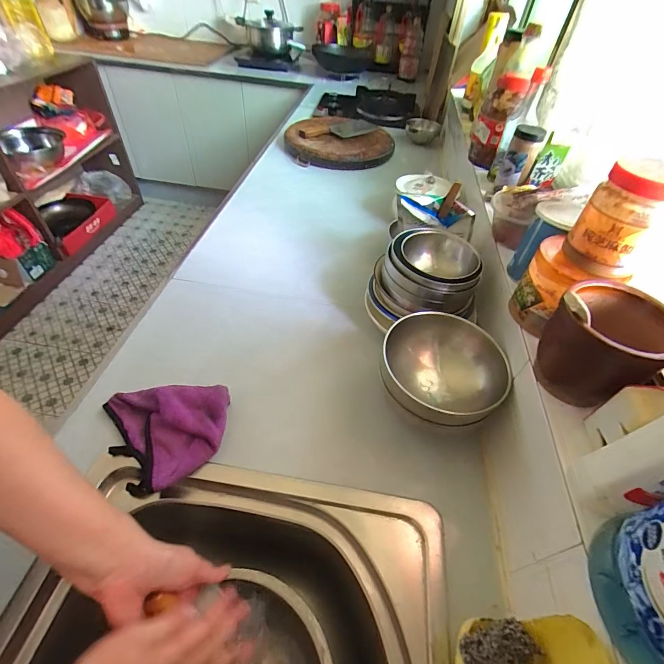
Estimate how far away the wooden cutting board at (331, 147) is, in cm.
116.7
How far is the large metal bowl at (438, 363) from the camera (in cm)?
50.2
